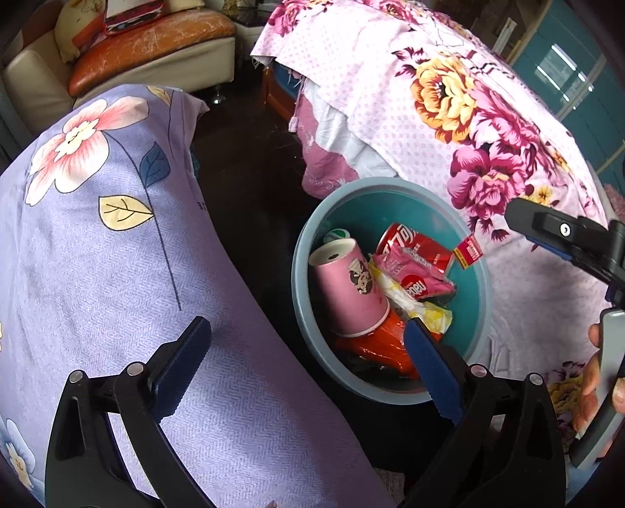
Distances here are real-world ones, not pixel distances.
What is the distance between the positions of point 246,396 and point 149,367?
5.9 cm

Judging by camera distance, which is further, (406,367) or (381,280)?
(381,280)

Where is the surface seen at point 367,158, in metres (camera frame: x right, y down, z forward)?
(0.109, -0.170, 0.393)

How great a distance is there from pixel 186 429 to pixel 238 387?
0.135ft

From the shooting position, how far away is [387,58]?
23.6 centimetres

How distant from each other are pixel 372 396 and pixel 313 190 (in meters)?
0.44

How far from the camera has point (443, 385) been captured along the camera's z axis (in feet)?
0.22

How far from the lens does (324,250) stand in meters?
0.24

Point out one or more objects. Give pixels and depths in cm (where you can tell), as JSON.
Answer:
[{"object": "red Coke can", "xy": [420, 246], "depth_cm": 27.4}, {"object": "purple flowered cloth", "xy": [98, 242]}, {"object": "pink paper cup", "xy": [350, 291], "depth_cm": 22.1}, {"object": "pink snack wrapper", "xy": [414, 278], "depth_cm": 20.2}, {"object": "pink floral bedspread", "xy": [449, 98], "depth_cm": 21.2}, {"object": "orange bag", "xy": [385, 346], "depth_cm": 23.1}]

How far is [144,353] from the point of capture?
102 millimetres

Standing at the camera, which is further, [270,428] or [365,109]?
[365,109]

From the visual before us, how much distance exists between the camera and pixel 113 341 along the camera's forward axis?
0.327 feet

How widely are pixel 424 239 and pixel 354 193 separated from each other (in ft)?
0.39

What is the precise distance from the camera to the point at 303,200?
0.76 m

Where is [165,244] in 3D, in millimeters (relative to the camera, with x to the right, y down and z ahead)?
(-85, -6, 128)

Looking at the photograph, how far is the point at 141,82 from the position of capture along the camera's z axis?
510mm

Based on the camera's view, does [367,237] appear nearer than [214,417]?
No

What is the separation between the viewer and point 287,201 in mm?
755
